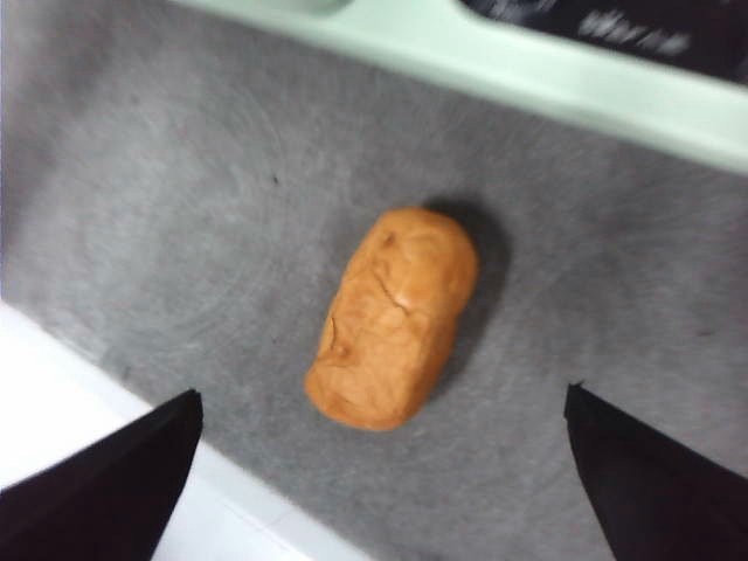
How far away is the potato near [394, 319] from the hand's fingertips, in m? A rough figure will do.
roughly 0.07 m

